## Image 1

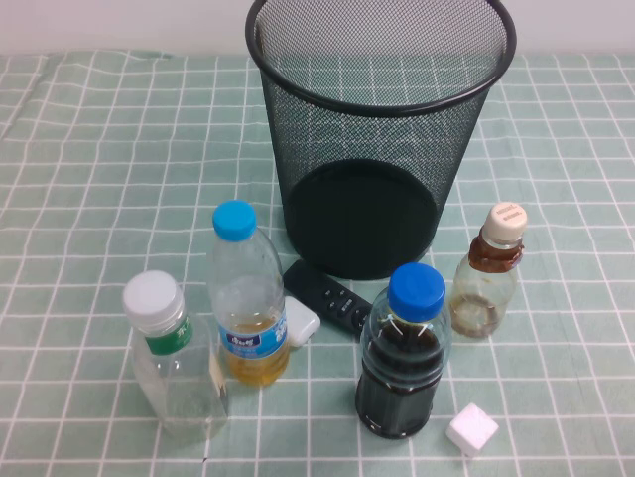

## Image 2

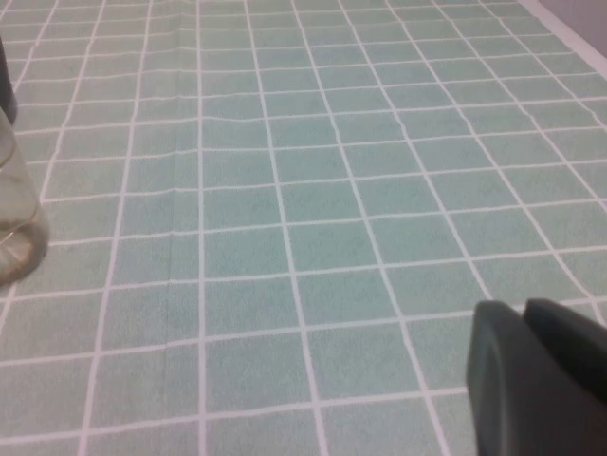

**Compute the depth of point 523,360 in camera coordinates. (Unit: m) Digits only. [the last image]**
0.088

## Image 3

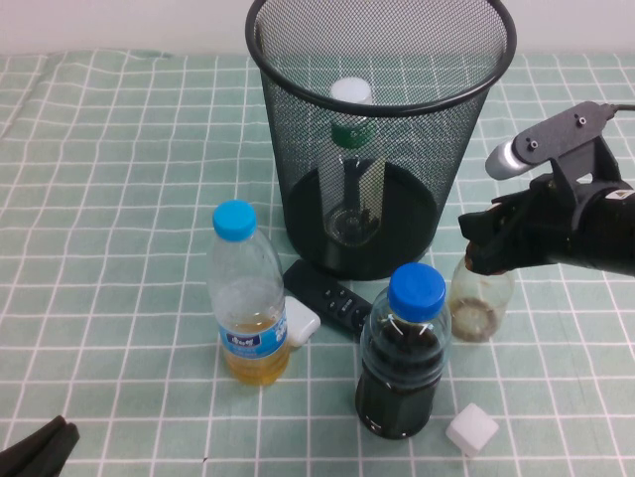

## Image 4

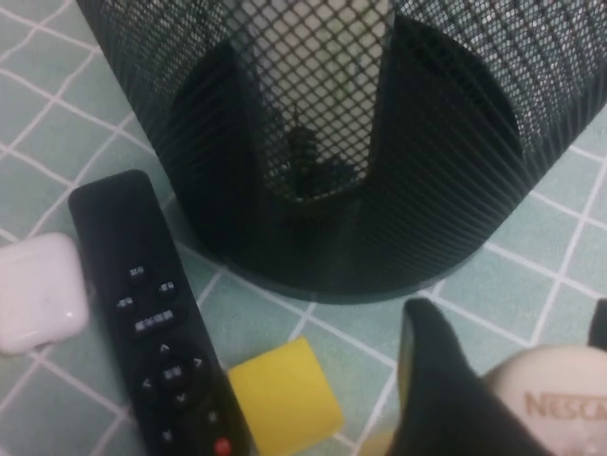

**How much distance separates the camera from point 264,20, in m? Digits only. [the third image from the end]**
0.561

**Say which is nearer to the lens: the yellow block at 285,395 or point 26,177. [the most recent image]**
yellow block at 285,395

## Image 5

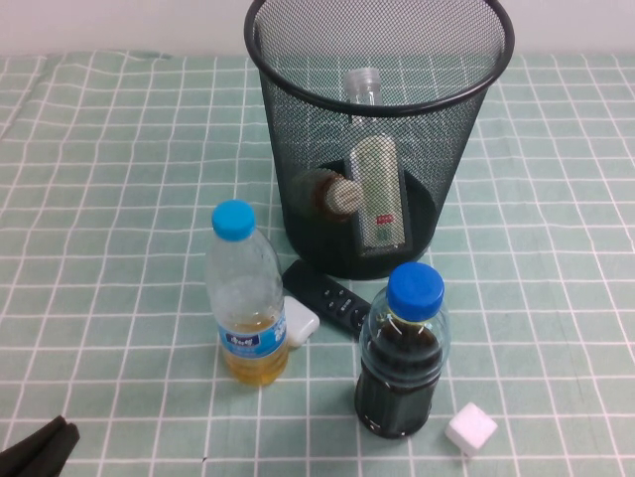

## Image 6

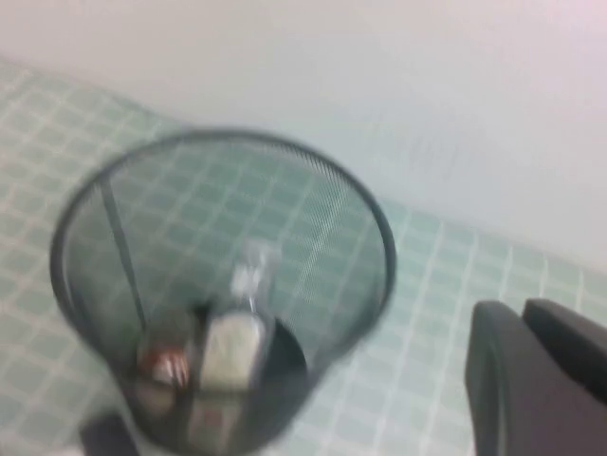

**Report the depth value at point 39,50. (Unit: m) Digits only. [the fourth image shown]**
0.371

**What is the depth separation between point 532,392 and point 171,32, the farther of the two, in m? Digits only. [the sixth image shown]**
0.637

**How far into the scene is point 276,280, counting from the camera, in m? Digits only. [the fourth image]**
0.279

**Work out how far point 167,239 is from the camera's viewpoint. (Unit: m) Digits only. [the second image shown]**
0.326

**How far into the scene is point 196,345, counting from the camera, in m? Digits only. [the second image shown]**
0.271

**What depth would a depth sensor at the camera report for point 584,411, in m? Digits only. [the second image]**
0.070

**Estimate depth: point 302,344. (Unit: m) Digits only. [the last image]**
0.662

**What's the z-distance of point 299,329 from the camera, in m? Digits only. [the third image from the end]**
0.285

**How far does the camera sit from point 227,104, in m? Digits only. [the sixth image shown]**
0.767

